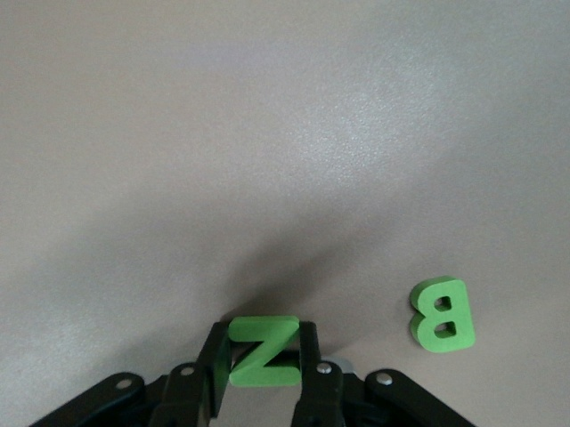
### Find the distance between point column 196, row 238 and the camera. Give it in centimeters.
15.5

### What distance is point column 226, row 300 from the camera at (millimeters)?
156

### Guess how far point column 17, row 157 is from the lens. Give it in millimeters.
153

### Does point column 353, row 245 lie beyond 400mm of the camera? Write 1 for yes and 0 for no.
0

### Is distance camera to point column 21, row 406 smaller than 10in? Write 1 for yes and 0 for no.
1

